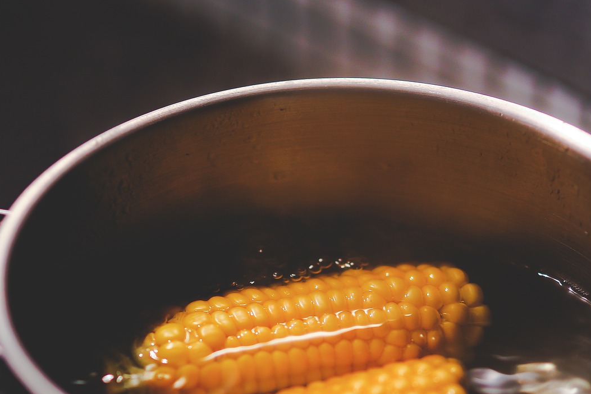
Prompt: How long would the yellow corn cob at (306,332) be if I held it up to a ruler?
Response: Around 5.7 in

